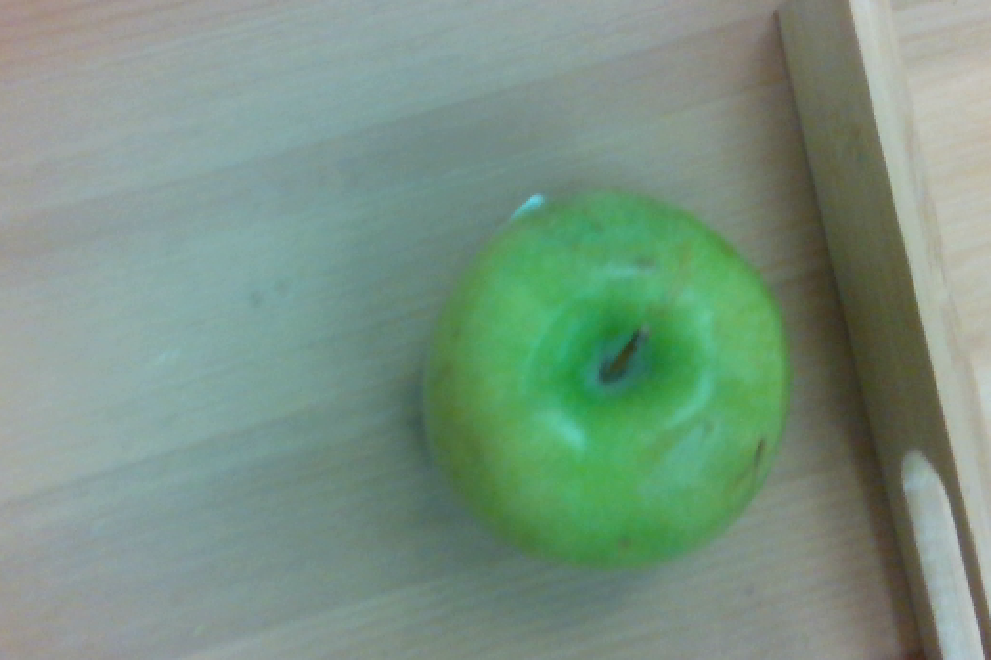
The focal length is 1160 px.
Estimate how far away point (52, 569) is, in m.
0.244
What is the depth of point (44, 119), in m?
0.245
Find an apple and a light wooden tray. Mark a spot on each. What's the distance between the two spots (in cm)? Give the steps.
Apple: pixel (607, 375), depth ≈ 20.0 cm
Light wooden tray: pixel (947, 377), depth ≈ 22.1 cm
Gap across the image ≈ 6.7 cm
Depth gap = 22.1 - 20.0 = 2.1 cm
Straight-line distance = √(gap across the image² + depth gap²) = √(6.7² + 2.1²) = 7.0 cm
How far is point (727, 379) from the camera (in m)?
0.198
